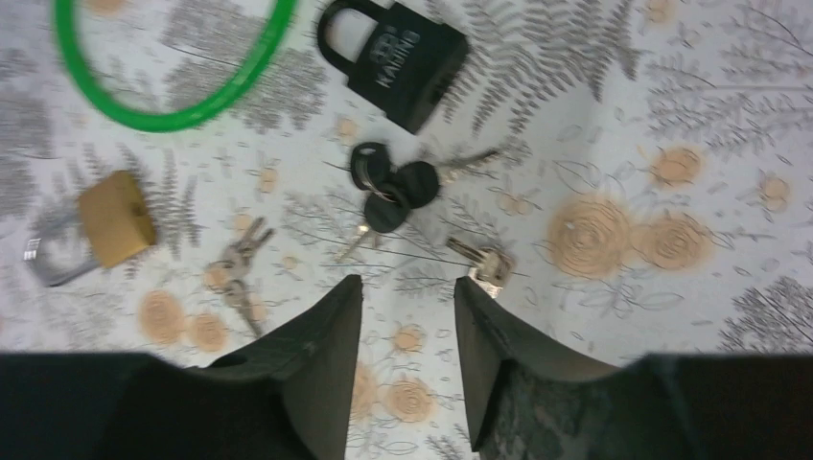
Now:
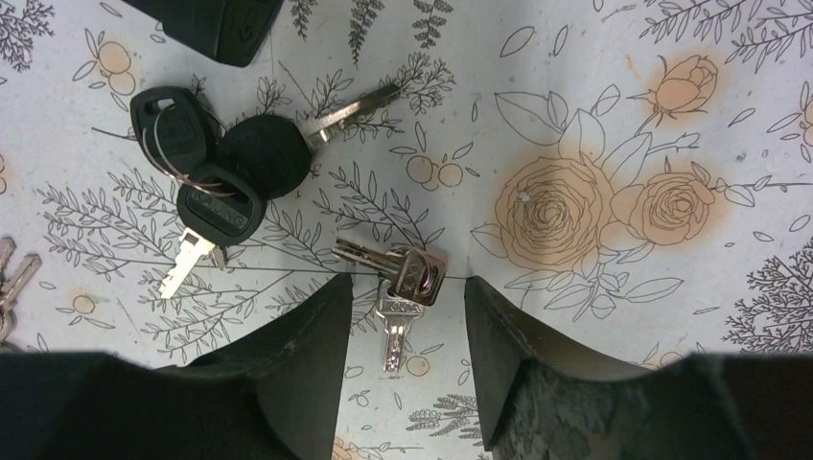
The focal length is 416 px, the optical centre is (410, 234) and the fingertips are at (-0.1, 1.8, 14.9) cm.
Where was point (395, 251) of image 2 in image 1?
[484, 251]
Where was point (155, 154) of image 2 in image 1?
[358, 177]
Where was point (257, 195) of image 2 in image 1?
[408, 205]
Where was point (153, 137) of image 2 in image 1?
[359, 167]
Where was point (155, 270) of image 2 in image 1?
[335, 247]
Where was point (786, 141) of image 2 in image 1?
[751, 206]
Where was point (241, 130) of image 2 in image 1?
[406, 169]
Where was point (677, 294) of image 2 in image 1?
[678, 307]
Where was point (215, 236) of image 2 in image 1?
[379, 227]
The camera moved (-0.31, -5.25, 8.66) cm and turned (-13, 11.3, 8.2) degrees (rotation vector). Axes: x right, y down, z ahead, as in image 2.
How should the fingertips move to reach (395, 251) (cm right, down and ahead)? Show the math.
In image 1: (484, 251)
Lens distortion: small
Corrected for the turn = (484, 251) rotated by (13, -11.3, -8.2) degrees = (397, 151)
Disparity in y = 151 - 251 = -100 px
Pixels from centre = 151 - 234 = -83 px
Depth = (focal length * move down - pixels from centre * move ahead) / disparity = (416 * (-5.25) - (-83) * 8.66) / (-100) = (-2184 - (-718.78)) / (-100) = -1465.22 / (-100) = 14.7 cm
Right of the camera = (x - centre x) * depth / focal length = (395 - 410) * 14.7 / 416 = -0.5 cm
Down from the camera = (y - centre y) * depth / focal length = (251 - 234) * 14.7 / 416 = 0.6 cm
Offset = (right, down, depth) - fingertips = (-0.5, 0.6, 14.7) - (-0.1, 1.8, 14.9) = (-0.4, -1.2, -0.2) cm
Between the fingers? maybe
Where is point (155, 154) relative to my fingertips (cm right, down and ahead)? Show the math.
In image 1: (358, 177)
Lens distortion: small
Corrected for the turn = (358, 177) rotated by (13, -11.3, -8.2) degrees = (250, 86)
Disparity in x = 250 - 155 = 95 px
Pixels from centre = 250 - 410 = -160 px
Depth = (focal length * move right - pixels from centre * move ahead) / disparity = (416 * (-0.31) - (-160) * 8.66) / 95 = (-128.96 - (-1385.6)) / 95 = 1256.64 / 95 = 13.2 cm
Right of the camera = (x - centre x) * depth / focal length = (155 - 410) * 13.2 / 416 = -8.1 cm
Down from the camera = (y - centre y) * depth / focal length = (154 - 234) * 13.2 / 416 = -2.5 cm
Offset = (right, down, depth) - fingertips = (-8.1, -2.5, 13.2) - (-0.1, 1.8, 14.9) = (-8.0, -4.3, -1.7) cm
Between the fingers? no
